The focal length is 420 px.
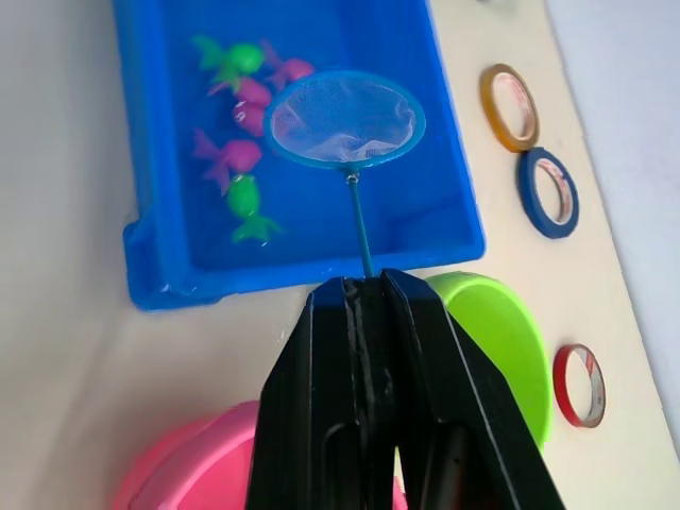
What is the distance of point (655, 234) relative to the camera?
0.57 m

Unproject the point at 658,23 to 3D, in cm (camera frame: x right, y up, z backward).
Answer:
(42.1, 30.1, -54.0)

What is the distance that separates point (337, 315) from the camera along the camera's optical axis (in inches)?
2.79

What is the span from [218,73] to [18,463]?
0.739 ft

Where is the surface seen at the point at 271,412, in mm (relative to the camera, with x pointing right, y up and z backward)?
(-10, -23, -60)

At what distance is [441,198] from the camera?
0.29 metres

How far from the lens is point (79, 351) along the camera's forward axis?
8.05 inches

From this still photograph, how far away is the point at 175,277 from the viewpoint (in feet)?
0.57

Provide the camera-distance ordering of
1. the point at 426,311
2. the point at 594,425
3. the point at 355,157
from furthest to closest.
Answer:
1. the point at 594,425
2. the point at 355,157
3. the point at 426,311

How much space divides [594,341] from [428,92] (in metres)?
0.39

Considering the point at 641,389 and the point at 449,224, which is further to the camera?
the point at 641,389

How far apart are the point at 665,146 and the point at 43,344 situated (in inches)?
27.63

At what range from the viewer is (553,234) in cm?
47.7

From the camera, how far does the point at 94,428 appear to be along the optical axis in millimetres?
201

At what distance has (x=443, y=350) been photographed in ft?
0.21

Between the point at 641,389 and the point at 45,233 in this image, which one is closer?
the point at 45,233

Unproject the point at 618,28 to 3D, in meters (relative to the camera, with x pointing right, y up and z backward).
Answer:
(0.391, 0.313, -0.572)

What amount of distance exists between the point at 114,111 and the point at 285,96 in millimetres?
106

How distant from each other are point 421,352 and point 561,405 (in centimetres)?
44.8

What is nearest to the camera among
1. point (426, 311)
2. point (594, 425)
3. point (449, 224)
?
point (426, 311)

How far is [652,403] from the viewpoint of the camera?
1.811 feet

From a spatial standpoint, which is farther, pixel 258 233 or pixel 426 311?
pixel 258 233

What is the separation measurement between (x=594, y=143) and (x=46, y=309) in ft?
2.28
